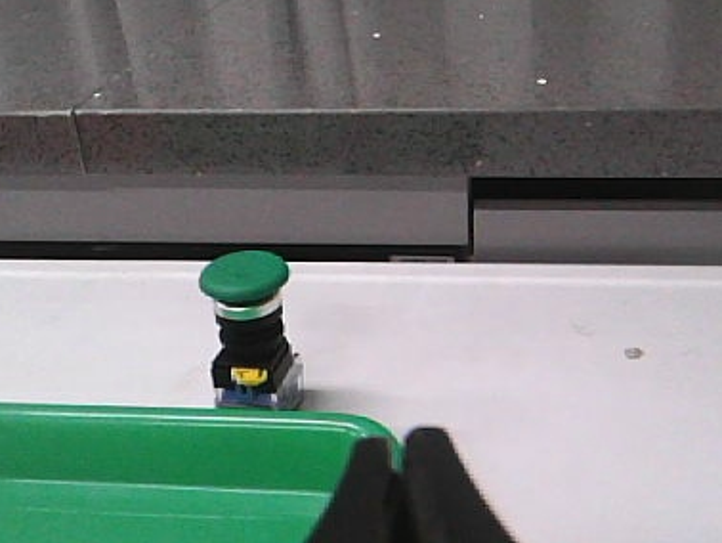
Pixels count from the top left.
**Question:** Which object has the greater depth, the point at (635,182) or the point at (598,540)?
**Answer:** The point at (635,182)

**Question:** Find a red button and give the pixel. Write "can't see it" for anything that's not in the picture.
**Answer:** can't see it

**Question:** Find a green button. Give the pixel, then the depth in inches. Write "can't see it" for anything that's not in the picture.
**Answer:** (251,331), 16 inches

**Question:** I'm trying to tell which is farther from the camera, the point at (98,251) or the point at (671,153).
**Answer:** The point at (98,251)

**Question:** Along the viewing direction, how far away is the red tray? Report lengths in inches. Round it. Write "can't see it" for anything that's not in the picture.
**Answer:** can't see it

